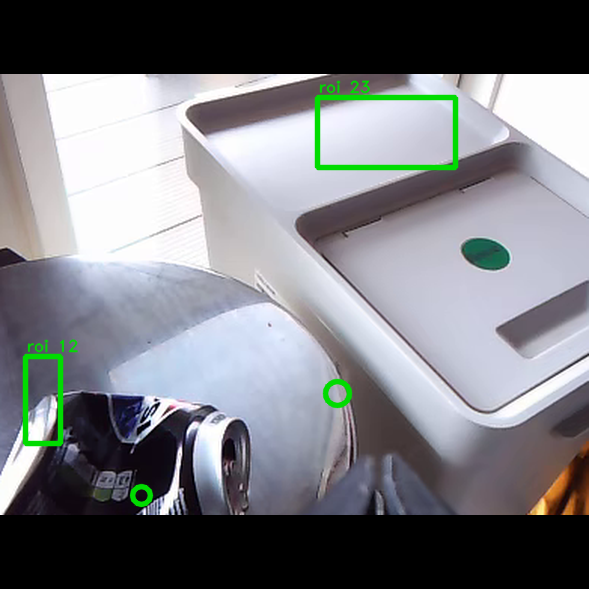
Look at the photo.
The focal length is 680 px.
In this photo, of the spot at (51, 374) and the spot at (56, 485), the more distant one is the spot at (51, 374).
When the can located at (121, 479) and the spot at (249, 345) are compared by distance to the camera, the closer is the can located at (121, 479).
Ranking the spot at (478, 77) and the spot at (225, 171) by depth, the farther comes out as the spot at (478, 77).
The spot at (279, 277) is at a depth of 49.8 cm.
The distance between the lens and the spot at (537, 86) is 95.5 cm.
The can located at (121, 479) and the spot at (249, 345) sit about 13.1 cm from each other.
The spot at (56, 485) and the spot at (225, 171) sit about 29.0 cm from each other.
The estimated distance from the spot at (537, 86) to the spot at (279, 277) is 64.2 cm.
